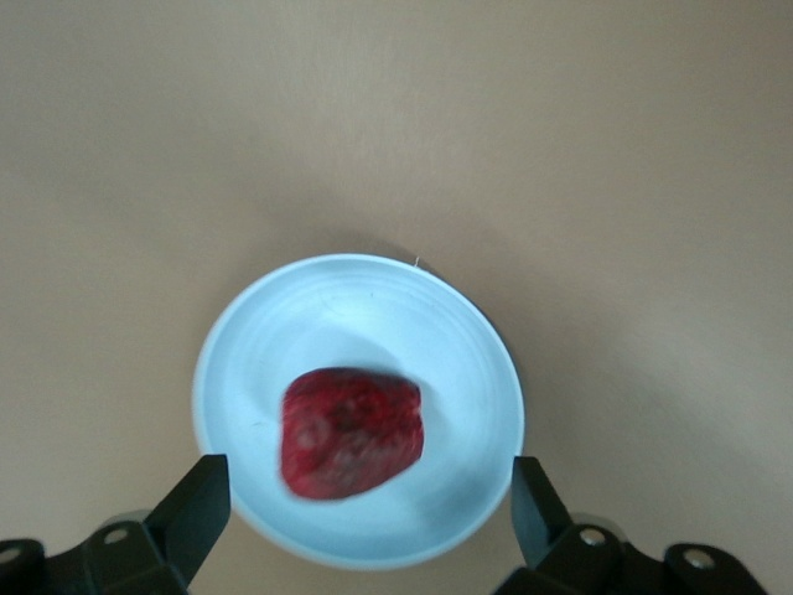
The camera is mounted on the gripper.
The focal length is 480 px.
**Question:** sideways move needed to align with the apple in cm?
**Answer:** left by 1.4

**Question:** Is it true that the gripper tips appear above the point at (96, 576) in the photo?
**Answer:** yes

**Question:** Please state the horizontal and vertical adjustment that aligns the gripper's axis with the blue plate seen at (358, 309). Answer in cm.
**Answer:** left by 1.5, then up by 4.7

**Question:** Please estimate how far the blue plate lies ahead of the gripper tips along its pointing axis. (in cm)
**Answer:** 13.1

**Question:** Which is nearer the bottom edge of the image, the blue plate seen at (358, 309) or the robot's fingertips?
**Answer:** the robot's fingertips

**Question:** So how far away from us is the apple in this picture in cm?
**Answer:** 23.7

